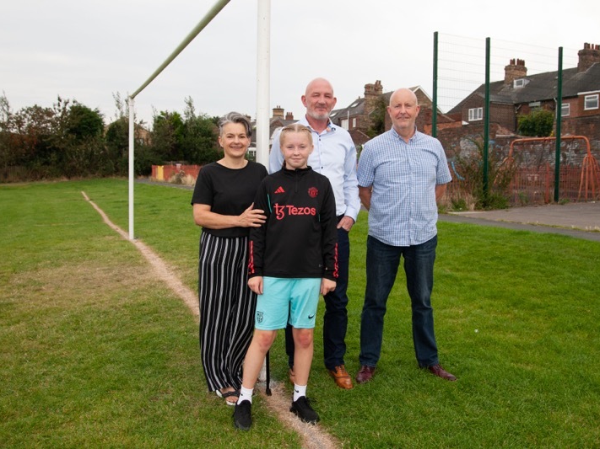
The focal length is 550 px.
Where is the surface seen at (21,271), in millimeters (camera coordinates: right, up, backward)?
(-4219, -716, -8377)

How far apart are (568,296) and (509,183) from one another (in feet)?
32.5

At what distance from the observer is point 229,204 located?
138 inches

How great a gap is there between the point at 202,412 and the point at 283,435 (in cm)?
61

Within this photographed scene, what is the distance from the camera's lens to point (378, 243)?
4020 millimetres

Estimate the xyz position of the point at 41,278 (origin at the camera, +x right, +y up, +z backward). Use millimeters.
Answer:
(-3668, -767, -7850)

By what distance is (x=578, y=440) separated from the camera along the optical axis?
118 inches

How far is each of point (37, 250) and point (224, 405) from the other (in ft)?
27.1

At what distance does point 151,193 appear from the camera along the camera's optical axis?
1090 inches

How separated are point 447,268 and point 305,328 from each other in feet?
15.3

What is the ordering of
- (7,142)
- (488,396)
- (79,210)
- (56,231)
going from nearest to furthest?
(488,396)
(56,231)
(79,210)
(7,142)

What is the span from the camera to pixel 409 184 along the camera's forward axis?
3.88 m

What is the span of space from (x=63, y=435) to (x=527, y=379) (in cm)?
304

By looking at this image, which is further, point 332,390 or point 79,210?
point 79,210

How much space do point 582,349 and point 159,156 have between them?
44.7m

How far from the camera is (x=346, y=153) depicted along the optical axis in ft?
12.7

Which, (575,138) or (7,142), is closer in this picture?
(575,138)

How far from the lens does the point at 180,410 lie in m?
3.52

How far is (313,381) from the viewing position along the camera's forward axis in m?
3.96

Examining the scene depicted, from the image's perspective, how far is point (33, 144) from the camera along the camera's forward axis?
43562mm

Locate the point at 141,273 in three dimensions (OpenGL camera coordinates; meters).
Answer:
(-2.33, -0.72, -8.11)

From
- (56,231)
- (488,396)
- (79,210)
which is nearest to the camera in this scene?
(488,396)

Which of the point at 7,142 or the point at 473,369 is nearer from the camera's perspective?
the point at 473,369
